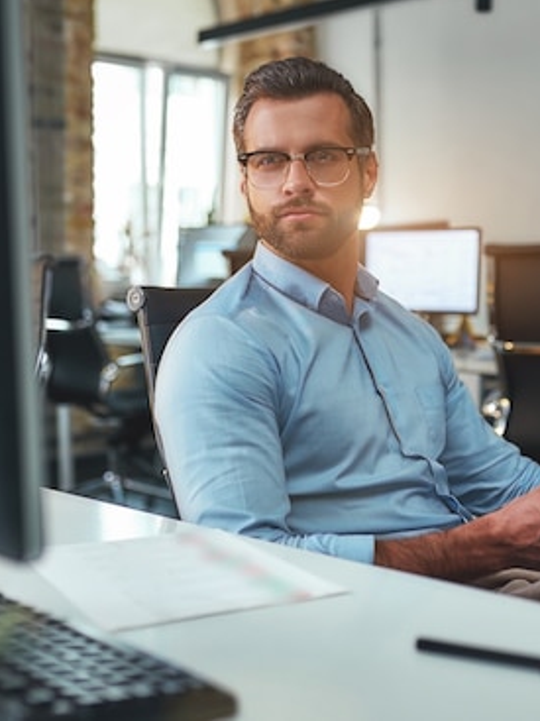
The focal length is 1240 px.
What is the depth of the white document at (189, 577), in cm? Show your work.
Edge pixels: (35, 567), (344, 591)
Physical span ≈ 28.4 cm
Span in pixels = √((344 - 35)² + (591 - 567)²) = 310 px
Distance = focal length × physical span / span in pixels = 1240 × 28.4 / 310 = 113.6 cm
